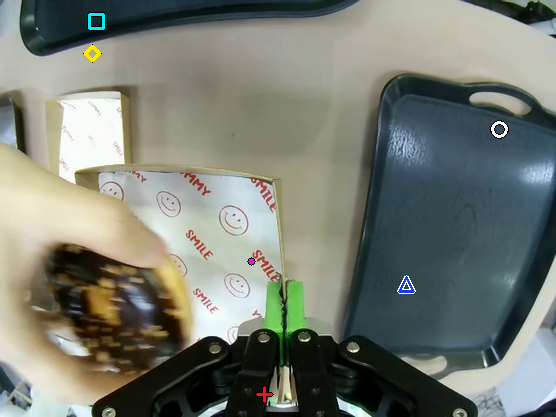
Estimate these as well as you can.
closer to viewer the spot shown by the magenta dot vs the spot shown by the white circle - The spot shown by the magenta dot
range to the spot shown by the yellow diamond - 11.7 inches
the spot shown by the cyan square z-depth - 10.8 inches
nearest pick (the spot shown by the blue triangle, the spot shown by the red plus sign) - The spot shown by the red plus sign
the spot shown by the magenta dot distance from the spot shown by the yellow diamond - 13.3 inches
